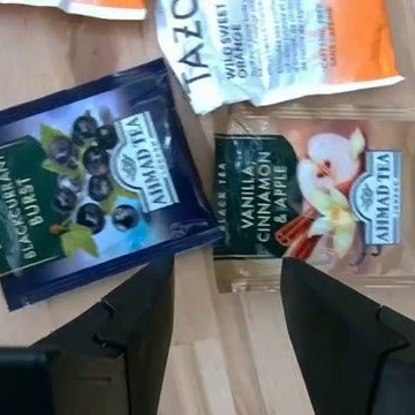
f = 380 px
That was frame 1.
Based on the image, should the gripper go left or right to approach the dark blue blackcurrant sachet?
left
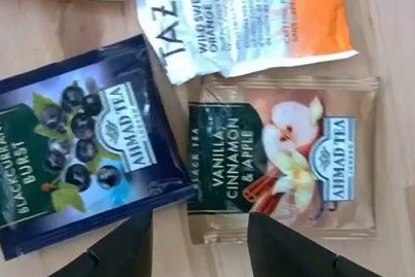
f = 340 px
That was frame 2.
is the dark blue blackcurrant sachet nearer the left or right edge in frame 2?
left
